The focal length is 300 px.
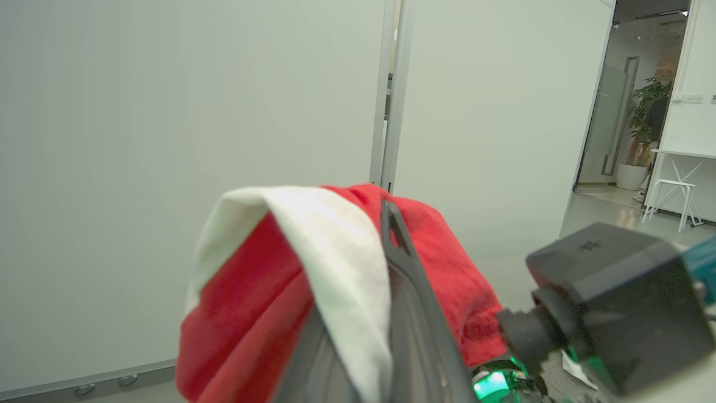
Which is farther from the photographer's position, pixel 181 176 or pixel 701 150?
pixel 701 150

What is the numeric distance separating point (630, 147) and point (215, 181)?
17.442 feet

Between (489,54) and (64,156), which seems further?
(489,54)

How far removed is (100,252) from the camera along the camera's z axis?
594 mm

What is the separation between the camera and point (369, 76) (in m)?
0.75

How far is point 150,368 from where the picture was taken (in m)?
0.70

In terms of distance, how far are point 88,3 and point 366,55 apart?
0.55m

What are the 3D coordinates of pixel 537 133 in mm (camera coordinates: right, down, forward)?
(668, -251, 1070)

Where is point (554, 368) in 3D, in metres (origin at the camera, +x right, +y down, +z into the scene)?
(0.286, 0.242, 0.417)

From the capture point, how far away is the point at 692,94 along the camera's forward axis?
2.68m

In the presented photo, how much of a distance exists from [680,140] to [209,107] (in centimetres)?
431.4

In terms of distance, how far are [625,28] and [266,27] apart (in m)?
4.79

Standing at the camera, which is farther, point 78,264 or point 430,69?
point 430,69

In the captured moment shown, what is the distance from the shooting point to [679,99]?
2.79 m

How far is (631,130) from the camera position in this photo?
3.88 meters

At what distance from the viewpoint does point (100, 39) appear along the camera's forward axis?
1.661 ft

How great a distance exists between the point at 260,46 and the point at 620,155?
5.21 meters

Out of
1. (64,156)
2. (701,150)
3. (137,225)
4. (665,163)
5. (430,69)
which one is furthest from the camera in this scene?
(665,163)

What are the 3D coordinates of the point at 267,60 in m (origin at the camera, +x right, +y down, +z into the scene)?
(-0.194, -0.303, 0.636)

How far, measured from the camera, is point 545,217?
4.043 feet

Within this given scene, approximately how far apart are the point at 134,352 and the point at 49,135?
48.9 centimetres

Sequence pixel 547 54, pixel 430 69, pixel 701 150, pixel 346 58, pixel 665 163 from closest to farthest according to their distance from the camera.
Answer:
pixel 346 58, pixel 430 69, pixel 547 54, pixel 701 150, pixel 665 163

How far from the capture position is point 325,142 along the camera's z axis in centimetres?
74.5
